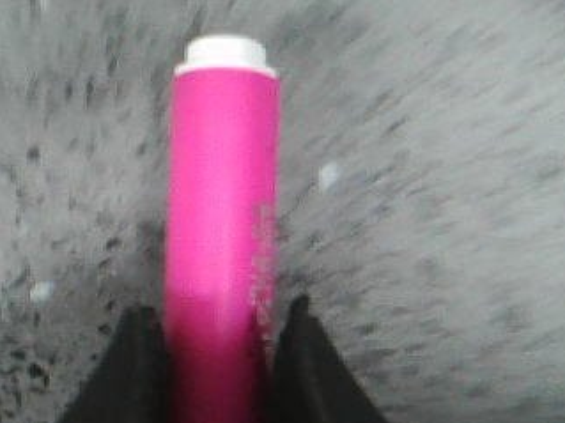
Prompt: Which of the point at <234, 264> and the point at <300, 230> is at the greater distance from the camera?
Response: the point at <300, 230>

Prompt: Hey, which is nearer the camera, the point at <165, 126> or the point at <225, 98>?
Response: the point at <225, 98>

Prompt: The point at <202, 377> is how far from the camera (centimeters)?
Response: 11.0 cm

